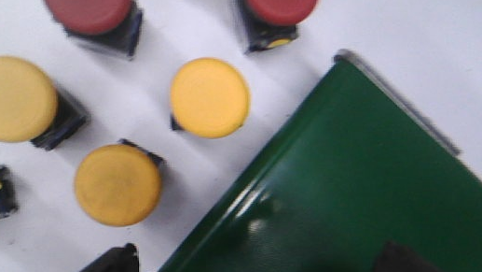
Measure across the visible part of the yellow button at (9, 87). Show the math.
Actual span ≈ 3.6 cm
Endpoints: (9, 56), (9, 141)
Span in the image = 141 − 56 = 85 px
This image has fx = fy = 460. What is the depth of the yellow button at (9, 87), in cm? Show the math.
Depth = focal length × actual span / span in the image = 460 × 3.6 / 85 = 19.5 cm
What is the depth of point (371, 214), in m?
0.24
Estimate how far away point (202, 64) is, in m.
0.22
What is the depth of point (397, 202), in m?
0.24
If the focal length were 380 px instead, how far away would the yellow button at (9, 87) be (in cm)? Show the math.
Depth = focal length × actual span / span in the image = 380 × 3.6 / 85 = 16.1 cm
